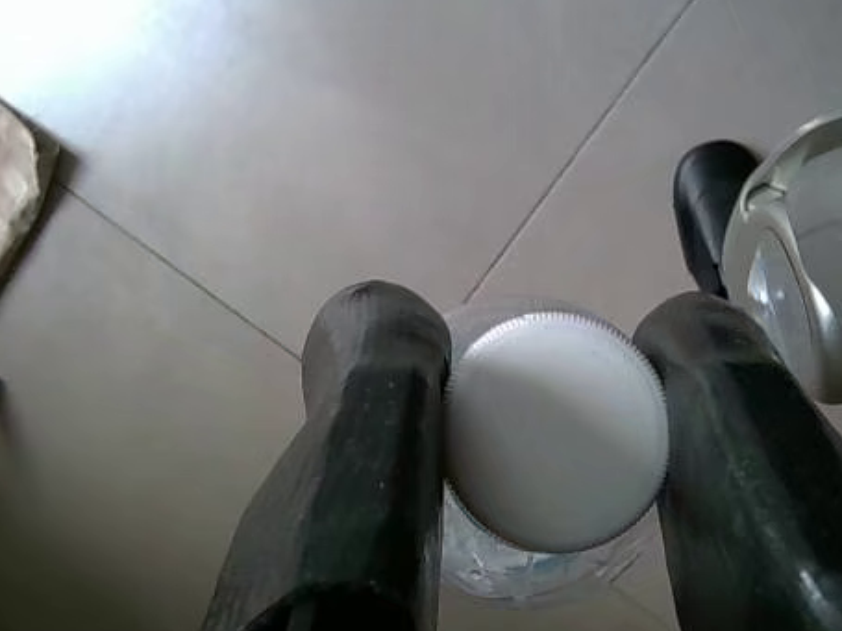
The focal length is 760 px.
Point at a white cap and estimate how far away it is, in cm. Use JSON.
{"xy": [556, 448], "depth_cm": 8.2}
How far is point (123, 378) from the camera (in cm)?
72.2
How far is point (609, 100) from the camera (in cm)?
58.2
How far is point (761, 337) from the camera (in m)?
0.086
